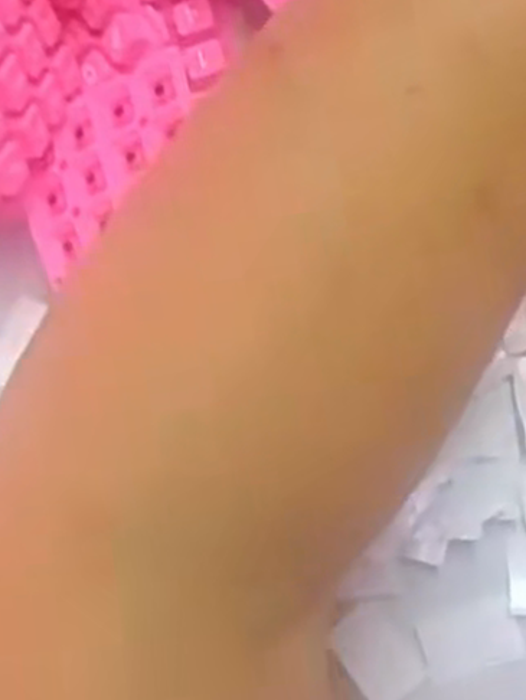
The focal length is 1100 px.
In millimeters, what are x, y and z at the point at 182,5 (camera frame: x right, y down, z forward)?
(-23, -103, 349)

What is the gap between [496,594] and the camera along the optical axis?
1.052 feet

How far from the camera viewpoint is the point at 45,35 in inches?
12.73

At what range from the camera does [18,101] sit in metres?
0.31

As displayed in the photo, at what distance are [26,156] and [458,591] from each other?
0.570 ft

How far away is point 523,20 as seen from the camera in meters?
0.20

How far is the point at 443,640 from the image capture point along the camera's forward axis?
32.3 centimetres

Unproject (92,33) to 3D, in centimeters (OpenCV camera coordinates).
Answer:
(-4.9, -9.2, 34.3)

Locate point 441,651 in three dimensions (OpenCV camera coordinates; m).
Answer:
(0.054, 0.091, 0.323)

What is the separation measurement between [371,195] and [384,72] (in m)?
0.02

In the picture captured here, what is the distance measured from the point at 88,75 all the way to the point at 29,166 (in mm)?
42

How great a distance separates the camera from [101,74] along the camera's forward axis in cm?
34.4

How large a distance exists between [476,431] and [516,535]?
0.03 meters

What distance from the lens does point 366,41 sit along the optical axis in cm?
19.9

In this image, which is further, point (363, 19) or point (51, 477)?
point (363, 19)

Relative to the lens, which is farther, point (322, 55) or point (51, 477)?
point (322, 55)

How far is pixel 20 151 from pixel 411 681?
7.38 inches

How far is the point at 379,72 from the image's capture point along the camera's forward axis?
0.20m

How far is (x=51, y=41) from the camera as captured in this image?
326 mm
